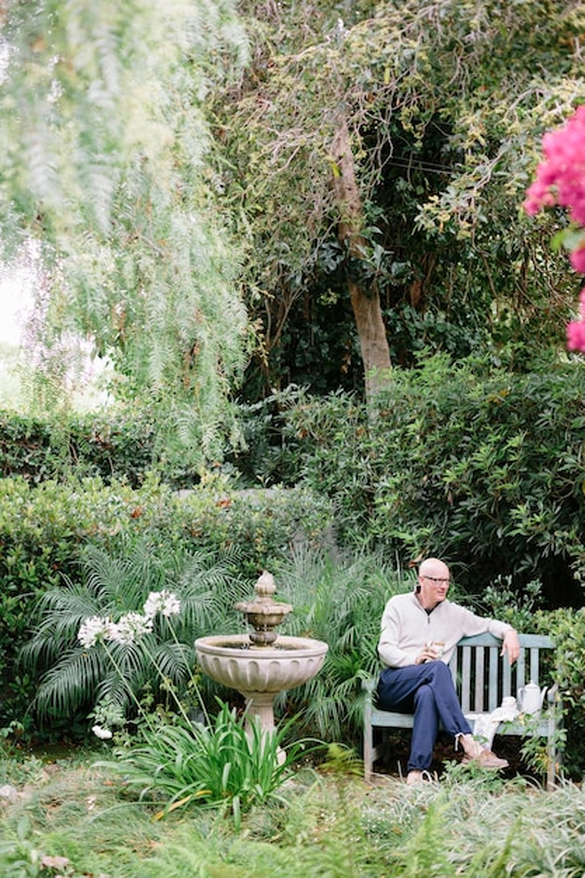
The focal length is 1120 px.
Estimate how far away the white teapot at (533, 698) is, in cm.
571.1
